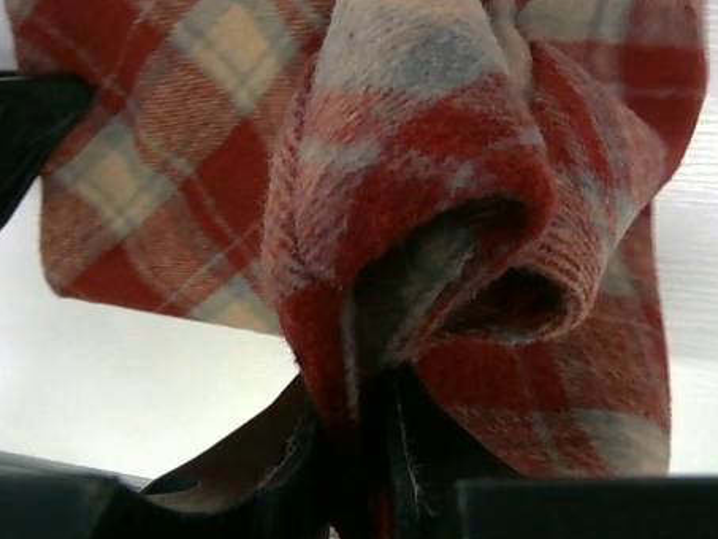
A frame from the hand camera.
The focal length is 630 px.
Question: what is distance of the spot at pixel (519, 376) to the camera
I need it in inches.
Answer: 7.9 inches

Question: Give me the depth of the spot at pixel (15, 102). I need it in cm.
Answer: 24.5 centimeters

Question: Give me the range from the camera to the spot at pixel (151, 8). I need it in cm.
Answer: 25.2 centimeters

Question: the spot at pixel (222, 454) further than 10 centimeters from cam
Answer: No

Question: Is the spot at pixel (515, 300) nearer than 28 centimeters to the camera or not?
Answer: Yes

